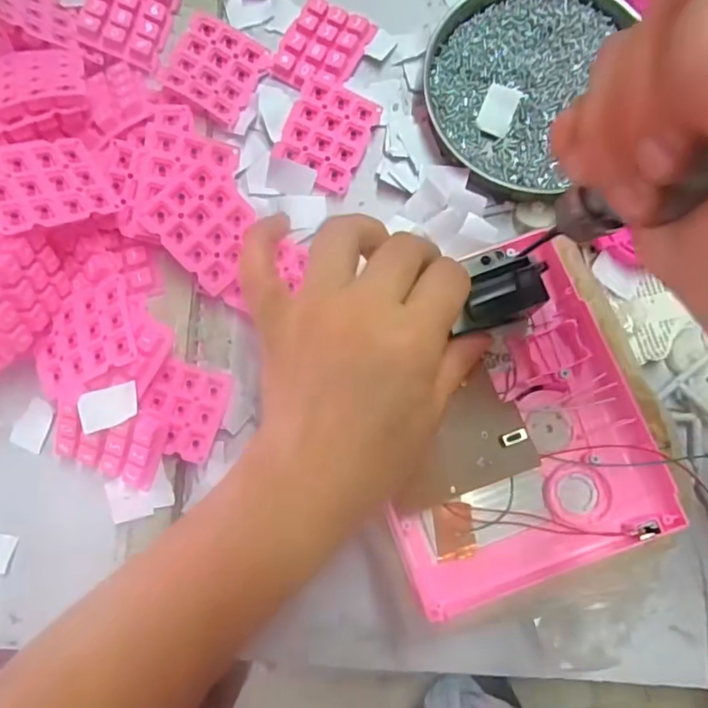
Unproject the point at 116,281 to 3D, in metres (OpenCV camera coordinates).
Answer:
(-0.128, -0.039, 0.299)

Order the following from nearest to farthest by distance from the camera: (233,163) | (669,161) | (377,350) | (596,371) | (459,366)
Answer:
(669,161), (377,350), (459,366), (596,371), (233,163)

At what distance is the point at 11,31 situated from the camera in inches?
12.24

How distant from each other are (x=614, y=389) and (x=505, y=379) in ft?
0.178

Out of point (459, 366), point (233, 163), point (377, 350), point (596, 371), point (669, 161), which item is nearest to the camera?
point (669, 161)

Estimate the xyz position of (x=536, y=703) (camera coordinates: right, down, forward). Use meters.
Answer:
(0.115, 0.221, 0.351)

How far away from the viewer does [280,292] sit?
0.234m

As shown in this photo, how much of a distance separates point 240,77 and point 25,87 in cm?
12.0

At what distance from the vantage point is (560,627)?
0.909 ft

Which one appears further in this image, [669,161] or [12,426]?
[12,426]

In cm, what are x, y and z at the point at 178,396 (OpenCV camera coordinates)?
(-9.7, 2.4, 30.7)

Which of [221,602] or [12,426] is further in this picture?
[12,426]

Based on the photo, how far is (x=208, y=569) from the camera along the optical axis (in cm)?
22.7

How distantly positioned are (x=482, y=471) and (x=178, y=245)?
202mm

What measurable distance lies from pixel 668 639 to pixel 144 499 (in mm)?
294

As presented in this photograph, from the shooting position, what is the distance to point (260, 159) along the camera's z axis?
347 millimetres

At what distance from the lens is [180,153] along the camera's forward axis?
0.306 m

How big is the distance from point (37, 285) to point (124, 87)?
128 mm

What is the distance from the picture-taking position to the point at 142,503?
306mm

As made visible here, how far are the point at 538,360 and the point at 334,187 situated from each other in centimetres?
15.8

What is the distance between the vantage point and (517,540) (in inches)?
10.93

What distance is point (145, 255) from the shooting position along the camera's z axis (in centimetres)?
32.3

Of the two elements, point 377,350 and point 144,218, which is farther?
point 144,218
